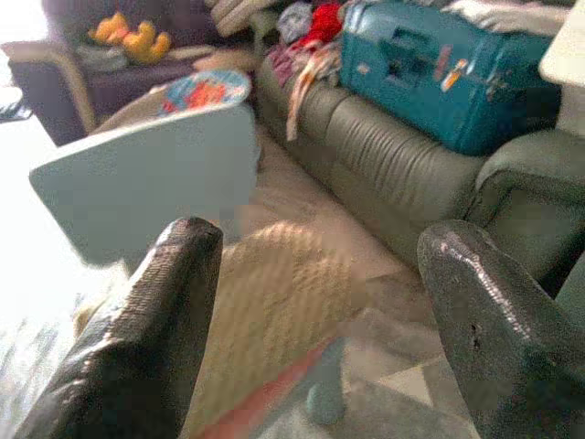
What is the true 3D distance from the spot at (335, 285) to the spot at (475, 347) (mm)? Answer in a sentence. Answer: The spot at (475, 347) lies at a distance from the spot at (335, 285) of about 561 mm.
What's the depth to the spot at (209, 390) (mm)? Answer in a sentence. Answer: The spot at (209, 390) appears at a camera distance of 476 mm.
At what distance from the camera does the spot at (344, 21) appear (mm)? Answer in a sentence. Answer: The spot at (344, 21) appears at a camera distance of 1155 mm.
Estimate the camera's range to the spot at (475, 347). (Unit: mm) Answer in a sentence. Answer: The distance between the camera and the spot at (475, 347) comes out to 72 mm.
Please verify whether the lens is less than 520 mm from the spot at (337, 125). (yes/no) Answer: no
Taking depth into account, what's the distance between the spot at (517, 424) and the spot at (209, 390) (mm)? Answer in a sentence. Answer: The 3D distance between the spot at (517, 424) and the spot at (209, 390) comes to 475 mm.
how far is it the spot at (344, 21) to the spot at (337, 125)
(Unit: mm) Answer in a sentence. Answer: The spot at (337, 125) lies at a distance from the spot at (344, 21) of about 320 mm.
